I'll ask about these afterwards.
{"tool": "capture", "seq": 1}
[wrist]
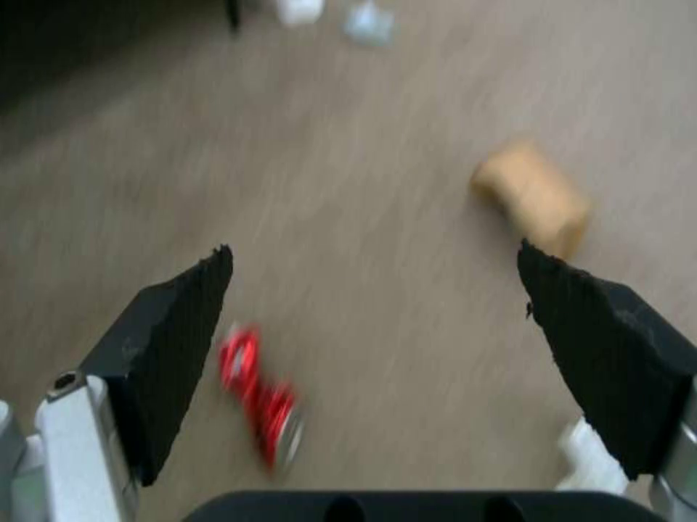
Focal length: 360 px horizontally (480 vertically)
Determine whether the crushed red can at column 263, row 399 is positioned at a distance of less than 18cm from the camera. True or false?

false

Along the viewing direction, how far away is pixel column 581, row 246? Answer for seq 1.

46.2cm

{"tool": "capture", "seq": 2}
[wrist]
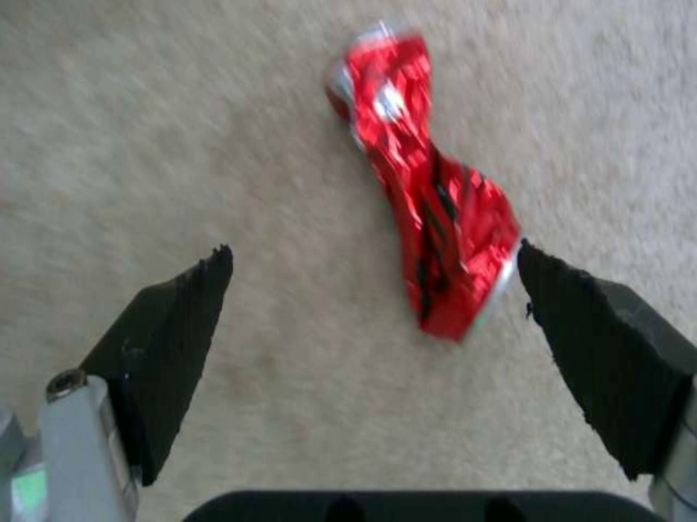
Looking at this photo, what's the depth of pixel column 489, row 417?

16.7cm

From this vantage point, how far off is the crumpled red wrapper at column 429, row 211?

14.7cm

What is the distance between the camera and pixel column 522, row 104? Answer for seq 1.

60.0cm

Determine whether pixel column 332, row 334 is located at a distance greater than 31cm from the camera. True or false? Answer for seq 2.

false

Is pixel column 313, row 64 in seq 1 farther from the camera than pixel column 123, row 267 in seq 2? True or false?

true

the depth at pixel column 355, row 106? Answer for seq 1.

58.8cm

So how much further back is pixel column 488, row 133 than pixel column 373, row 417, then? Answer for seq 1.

20.5cm

